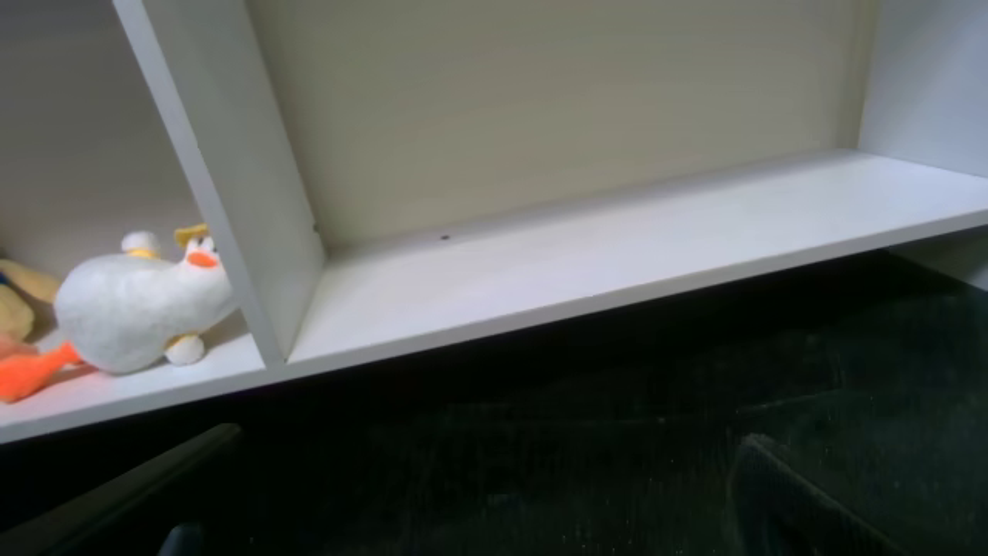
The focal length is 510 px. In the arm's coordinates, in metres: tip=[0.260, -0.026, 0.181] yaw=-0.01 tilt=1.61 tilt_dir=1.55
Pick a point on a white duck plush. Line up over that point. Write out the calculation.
White duck plush: at (139, 301)
Going straight down, the gripper lands: below the image
Gap right in the image ~ -0.230 m
Gap up in the image ~ 0.192 m
Image right, in the arm's axes = (cos(yaw), sin(yaw)) = (cos(-0.01), sin(-0.01)) = (1.000, -0.010)
Image up, in the arm's axes = (-sin(yaw), cos(yaw)) = (0.010, 1.000)
Move = gap right * image right + gap up * image up = -0.230 * (1.000, -0.010) + 0.192 * (0.010, 1.000) = (-0.228, 0.194) m
New position = tip + move = (0.260, -0.026) + (-0.228, 0.194) = (0.032, 0.168) m
Length of the move = sqrt((-0.228)**2 + 0.194**2) = 0.299 m
Lined up to begin with (within 0.02 m)? 0.299 >= 0.02, so no
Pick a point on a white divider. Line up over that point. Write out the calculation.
White divider: at (190, 36)
Going straight down, the gripper lands: below the image
Gap right in the image ~ -0.149 m
Gap up in the image ~ 0.223 m
Image right, in the arm's axes = (cos(yaw), sin(yaw)) = (cos(-0.01), sin(-0.01)) = (1.000, -0.010)
Image up, in the arm's axes = (-sin(yaw), cos(yaw)) = (0.010, 1.000)
Move = gap right * image right + gap up * image up = -0.149 * (1.000, -0.010) + 0.223 * (0.010, 1.000) = (-0.147, 0.224) m
New position = tip + move = (0.260, -0.026) + (-0.147, 0.224) = (0.113, 0.198) m
Length of the move = sqrt((-0.147)**2 + 0.224**2) = 0.268 m
Lined up to begin with (within 0.02 m)? 0.268 >= 0.02, so no
